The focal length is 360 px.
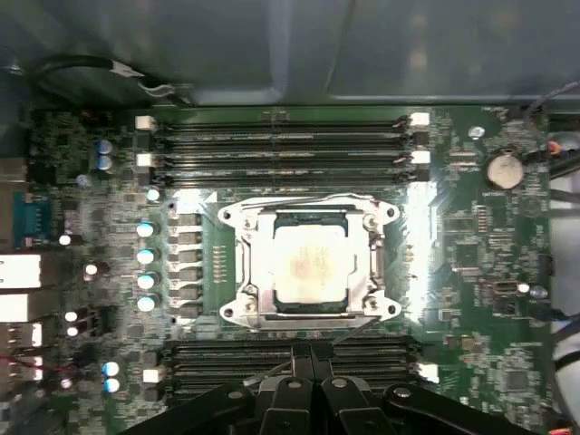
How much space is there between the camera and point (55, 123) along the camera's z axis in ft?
0.68

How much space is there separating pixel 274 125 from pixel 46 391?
19.5 cm

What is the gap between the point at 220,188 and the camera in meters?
0.21

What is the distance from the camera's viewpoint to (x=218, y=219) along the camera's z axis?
20.7 cm

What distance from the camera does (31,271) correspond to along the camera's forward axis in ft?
0.58

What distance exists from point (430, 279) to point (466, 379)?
62 millimetres

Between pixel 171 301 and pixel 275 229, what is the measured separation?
0.238 feet

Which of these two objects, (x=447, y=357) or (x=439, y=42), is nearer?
(x=439, y=42)

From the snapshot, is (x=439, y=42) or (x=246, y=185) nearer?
(x=439, y=42)

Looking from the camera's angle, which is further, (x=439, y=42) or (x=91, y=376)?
(x=91, y=376)

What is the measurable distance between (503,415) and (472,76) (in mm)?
192

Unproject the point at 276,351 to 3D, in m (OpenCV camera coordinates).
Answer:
(-0.006, 0.074, 0.204)

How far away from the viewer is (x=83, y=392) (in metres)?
0.20

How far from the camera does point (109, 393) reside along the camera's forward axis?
0.20 m

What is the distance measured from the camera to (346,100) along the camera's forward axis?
203mm

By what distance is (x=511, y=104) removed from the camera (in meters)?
0.21

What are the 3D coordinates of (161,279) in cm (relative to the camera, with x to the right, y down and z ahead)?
(-7.2, 3.3, 20.6)

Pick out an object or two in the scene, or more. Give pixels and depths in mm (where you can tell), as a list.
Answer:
- thin wire lever (300, 199)
- cpu cover (246, 272): 203 mm
